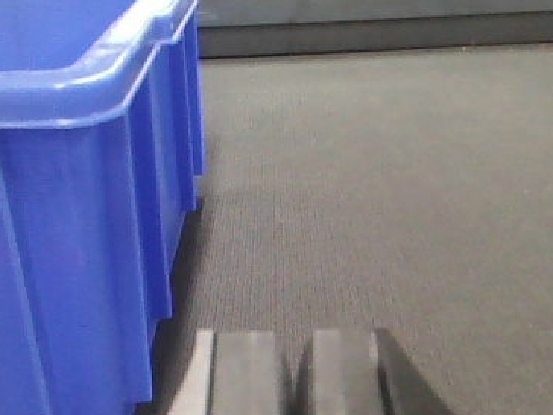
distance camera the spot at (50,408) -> roughly 30.3 centimeters
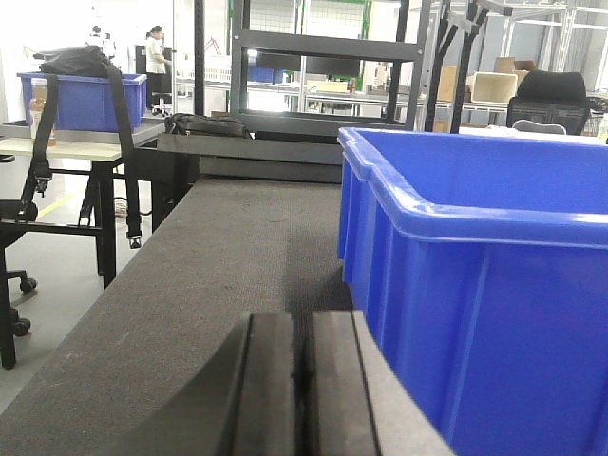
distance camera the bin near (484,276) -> roughly 25.3 centimeters
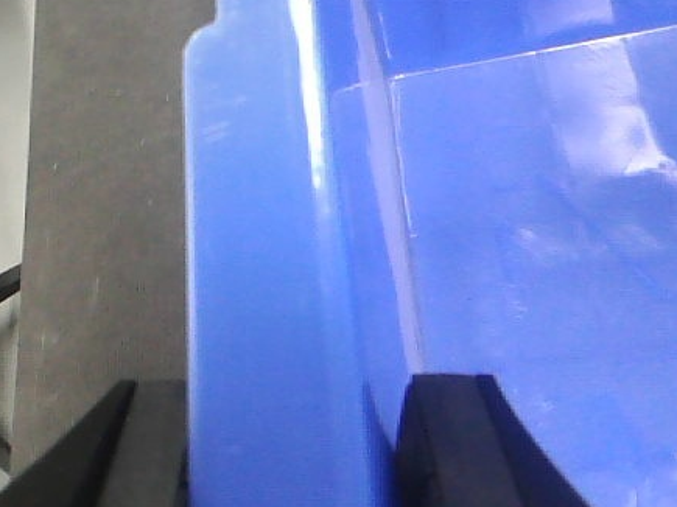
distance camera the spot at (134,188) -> roughly 49.0 centimeters
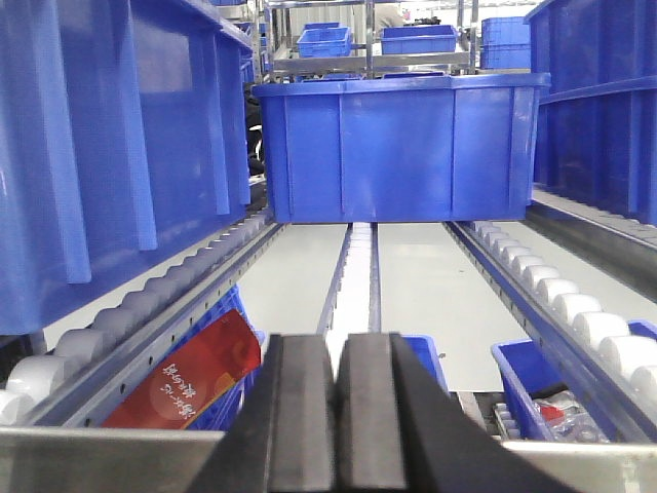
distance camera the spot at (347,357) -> roughly 9.7 centimeters
